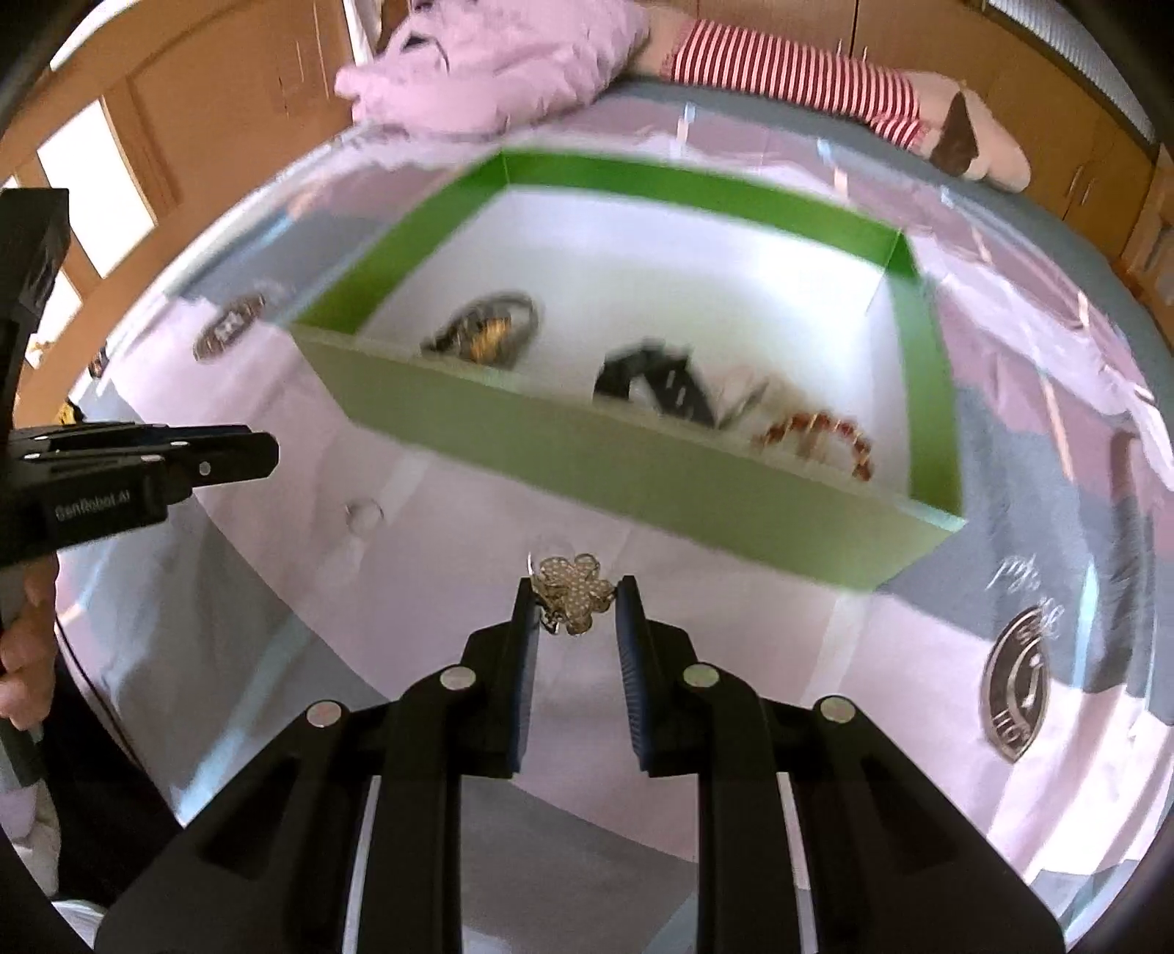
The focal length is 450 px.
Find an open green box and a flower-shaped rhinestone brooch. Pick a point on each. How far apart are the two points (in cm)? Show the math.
Open green box: pixel (587, 448), depth ~ 15.0 cm
Flower-shaped rhinestone brooch: pixel (577, 591), depth ~ 11.8 cm
Difference in the image plane ~ 4.0 cm
Depth difference = 15.0 - 11.8 = 3.2 cm
Total distance = sqrt(difference in the image plane**2 + depth difference**2) = sqrt(4.0**2 + 3.2**2) = 5.1 cm
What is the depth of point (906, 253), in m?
0.179
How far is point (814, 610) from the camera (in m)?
0.162
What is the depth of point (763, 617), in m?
0.164
